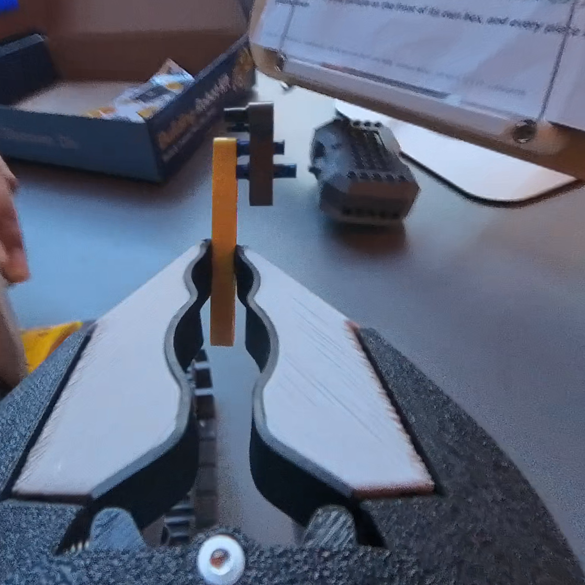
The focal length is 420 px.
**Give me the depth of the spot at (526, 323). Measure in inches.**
The depth is 9.9 inches.

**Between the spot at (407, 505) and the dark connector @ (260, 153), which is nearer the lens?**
Looks like the spot at (407, 505).

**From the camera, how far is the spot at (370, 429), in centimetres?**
I'd say 7.6 centimetres.

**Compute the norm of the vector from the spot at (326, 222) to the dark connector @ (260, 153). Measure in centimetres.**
Roughly 18.0 centimetres.

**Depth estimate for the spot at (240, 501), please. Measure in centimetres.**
About 18.0 centimetres from the camera.

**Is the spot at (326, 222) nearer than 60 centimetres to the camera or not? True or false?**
true

